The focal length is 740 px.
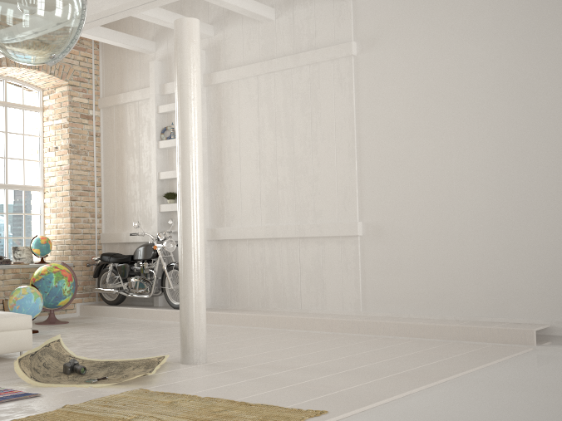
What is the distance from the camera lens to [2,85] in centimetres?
1120

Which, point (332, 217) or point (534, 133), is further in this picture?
point (332, 217)

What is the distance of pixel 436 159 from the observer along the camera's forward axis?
889 centimetres

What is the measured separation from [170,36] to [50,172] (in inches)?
115

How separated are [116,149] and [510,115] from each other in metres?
6.07

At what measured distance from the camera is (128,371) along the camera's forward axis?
5.99 meters

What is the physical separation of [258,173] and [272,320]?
6.82 feet

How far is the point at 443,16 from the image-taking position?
8.90 m

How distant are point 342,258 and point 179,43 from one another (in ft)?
12.9

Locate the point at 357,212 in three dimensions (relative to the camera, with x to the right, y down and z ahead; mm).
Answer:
(917, 32, 9400)

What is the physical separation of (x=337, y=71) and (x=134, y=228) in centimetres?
411

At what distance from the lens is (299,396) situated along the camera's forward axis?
5.11 meters

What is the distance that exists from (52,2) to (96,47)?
914cm

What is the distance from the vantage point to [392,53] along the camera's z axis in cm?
923

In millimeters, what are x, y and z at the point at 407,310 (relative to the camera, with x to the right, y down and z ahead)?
(1461, 1181, 9026)

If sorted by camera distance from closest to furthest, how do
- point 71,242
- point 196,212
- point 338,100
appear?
1. point 196,212
2. point 338,100
3. point 71,242

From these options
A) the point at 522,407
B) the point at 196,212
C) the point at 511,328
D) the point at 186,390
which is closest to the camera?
the point at 522,407

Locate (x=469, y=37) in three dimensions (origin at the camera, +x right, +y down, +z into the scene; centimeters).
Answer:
(207, -193, 873)

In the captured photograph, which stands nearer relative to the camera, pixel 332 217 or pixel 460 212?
pixel 460 212

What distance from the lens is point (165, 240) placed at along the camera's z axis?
34.5 feet

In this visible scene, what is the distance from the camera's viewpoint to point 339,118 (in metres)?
9.57

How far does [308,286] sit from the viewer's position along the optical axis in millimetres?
9750

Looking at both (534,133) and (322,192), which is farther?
(322,192)
